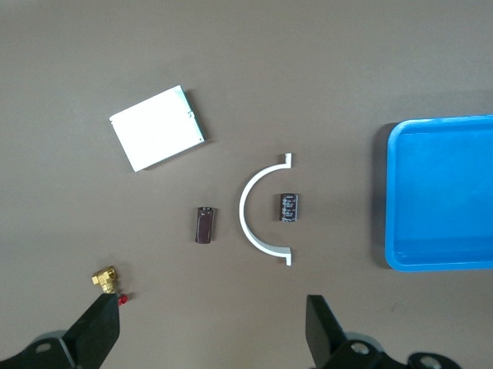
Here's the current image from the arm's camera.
Q: how far are the fingertips from the dark brown electrolytic capacitor at column 205, row 213?
40.0 cm.
